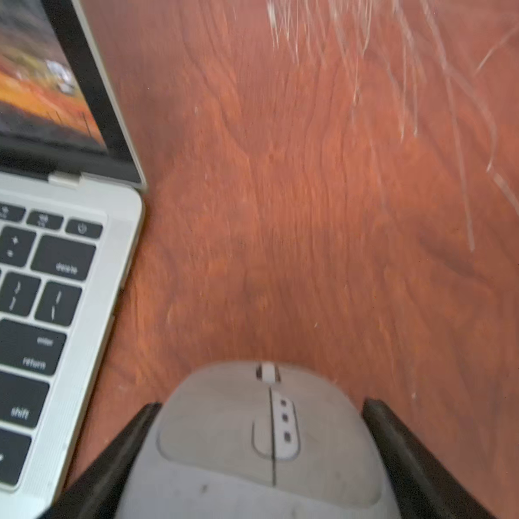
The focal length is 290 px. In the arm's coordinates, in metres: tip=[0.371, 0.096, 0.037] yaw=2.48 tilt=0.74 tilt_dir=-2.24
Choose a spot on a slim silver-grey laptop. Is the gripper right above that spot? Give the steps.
Slim silver-grey laptop: pixel (4, 177)
Spot straight below the gripper: (266, 404)
Offset right in the picture ≈ -0.125 m
Offset up in the picture ≈ 0.093 m
Picture right, in the arm's axes = (cos(yaw), sin(yaw)) = (cos(2.48), sin(2.48)) = (-0.789, 0.614)
Picture up, in the arm's axes = (-sin(yaw), cos(yaw)) = (-0.614, -0.789)
Move = offset right × picture right + offset up × picture up = -0.125 × (-0.789, 0.614) + 0.093 × (-0.614, -0.789) = (0.042, -0.150) m
New position = tip + move = (0.371, 0.096) + (0.042, -0.150) = (0.413, -0.054) m
Distance to move = √(0.042² + (-0.150)²) = 0.156 m
Lined up (within 0.02 m)? 0.156 ≥ 0.02, so no
